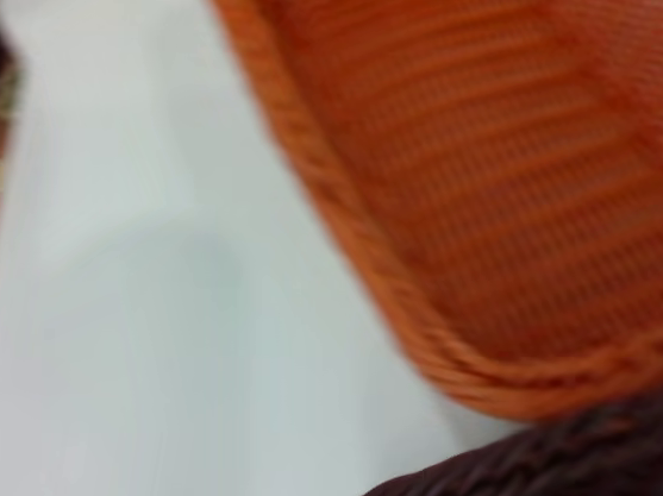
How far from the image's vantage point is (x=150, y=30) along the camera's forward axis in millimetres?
388

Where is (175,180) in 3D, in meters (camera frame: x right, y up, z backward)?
(-0.072, 0.031, -0.336)

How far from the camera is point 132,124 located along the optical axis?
35.5 cm

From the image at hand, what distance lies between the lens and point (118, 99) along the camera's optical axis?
0.364 metres

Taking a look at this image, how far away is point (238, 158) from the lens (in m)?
0.338

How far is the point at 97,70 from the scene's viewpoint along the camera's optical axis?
0.376 meters

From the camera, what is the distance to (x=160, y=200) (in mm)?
331

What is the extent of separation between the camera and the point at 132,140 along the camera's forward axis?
0.350 meters

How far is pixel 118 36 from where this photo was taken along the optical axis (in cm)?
38.8

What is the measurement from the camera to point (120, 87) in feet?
1.209

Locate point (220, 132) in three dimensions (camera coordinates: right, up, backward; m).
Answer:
(-0.053, 0.055, -0.347)
